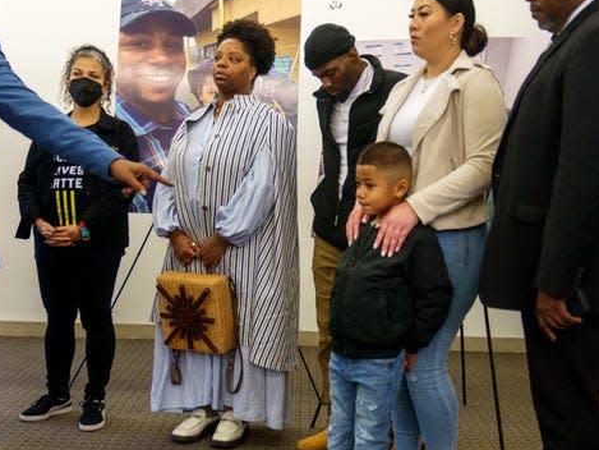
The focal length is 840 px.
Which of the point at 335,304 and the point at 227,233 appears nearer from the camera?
the point at 335,304

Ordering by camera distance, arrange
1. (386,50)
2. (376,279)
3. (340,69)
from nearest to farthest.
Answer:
(376,279) → (340,69) → (386,50)

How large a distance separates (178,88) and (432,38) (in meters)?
2.92

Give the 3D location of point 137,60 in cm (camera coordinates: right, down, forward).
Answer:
(-96, -97, 513)

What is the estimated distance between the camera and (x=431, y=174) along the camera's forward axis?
7.82 ft

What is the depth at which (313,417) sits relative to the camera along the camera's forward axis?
3.62m

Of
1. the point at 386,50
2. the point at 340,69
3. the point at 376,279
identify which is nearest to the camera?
the point at 376,279

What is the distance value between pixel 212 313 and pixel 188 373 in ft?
1.07

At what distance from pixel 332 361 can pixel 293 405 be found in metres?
1.56

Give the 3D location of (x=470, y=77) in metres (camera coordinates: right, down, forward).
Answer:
(0.48, -0.42, 2.38)

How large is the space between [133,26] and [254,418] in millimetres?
2867

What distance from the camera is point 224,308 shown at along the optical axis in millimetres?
3078

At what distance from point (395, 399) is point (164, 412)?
1472 mm

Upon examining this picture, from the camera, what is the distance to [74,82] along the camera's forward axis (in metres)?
3.58

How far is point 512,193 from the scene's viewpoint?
207 centimetres

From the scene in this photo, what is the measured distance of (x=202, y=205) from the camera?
3.18 m

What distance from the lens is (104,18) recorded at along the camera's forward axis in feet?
17.1

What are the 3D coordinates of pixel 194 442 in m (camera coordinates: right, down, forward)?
(-0.40, 0.84, 3.26)

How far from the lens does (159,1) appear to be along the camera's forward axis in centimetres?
514

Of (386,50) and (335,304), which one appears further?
(386,50)

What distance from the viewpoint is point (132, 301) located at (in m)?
5.32

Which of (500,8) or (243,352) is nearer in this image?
(243,352)

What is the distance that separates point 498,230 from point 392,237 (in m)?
0.30
